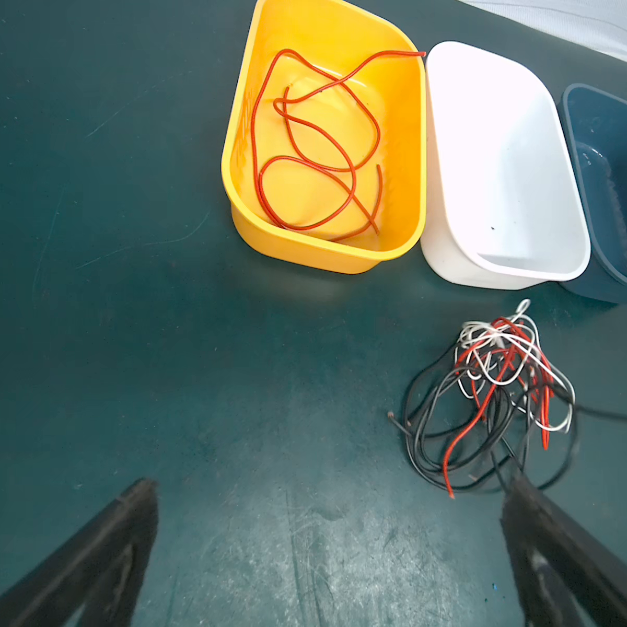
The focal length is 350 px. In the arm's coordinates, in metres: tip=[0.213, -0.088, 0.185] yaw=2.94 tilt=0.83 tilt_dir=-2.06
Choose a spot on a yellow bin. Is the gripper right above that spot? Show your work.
Yellow bin: at (335, 33)
Where the gripper would land: (251, 457)
Offset right in the picture: about 0.056 m
Offset up in the picture: about 0.369 m
Picture right, in the arm's axes = (cos(yaw), sin(yaw)) = (cos(2.94), sin(2.94)) = (-0.980, 0.200)
Picture up, in the arm's axes = (-sin(yaw), cos(yaw)) = (-0.200, -0.980)
Move = offset right * picture right + offset up * picture up = 0.056 * (-0.980, 0.200) + 0.369 * (-0.200, -0.980) = (-0.129, -0.350) m
Target = tip + move = (0.213, -0.088) + (-0.129, -0.350) = (0.084, -0.438) m
Distance to move = sqrt((-0.129)^2 + (-0.350)^2) = 0.373 m
Lined up (within 0.02 m)? 0.373 >= 0.02, so no
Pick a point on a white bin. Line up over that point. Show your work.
White bin: at (506, 231)
Where the gripper would land: (251, 457)
Offset right in the picture: about 0.274 m
Offset up in the picture: about 0.216 m
Picture right, in the arm's axes = (cos(yaw), sin(yaw)) = (cos(2.94), sin(2.94)) = (-0.980, 0.200)
Picture up, in the arm's axes = (-sin(yaw), cos(yaw)) = (-0.200, -0.980)
Move = offset right * picture right + offset up * picture up = 0.274 * (-0.980, 0.200) + 0.216 * (-0.200, -0.980) = (-0.312, -0.157) m
Target = tip + move = (0.213, -0.088) + (-0.312, -0.157) = (-0.099, -0.245) m
Distance to move = sqrt((-0.312)^2 + (-0.157)^2) = 0.349 m
Lined up before moving (within 0.02 m)? 0.349 >= 0.02, so no
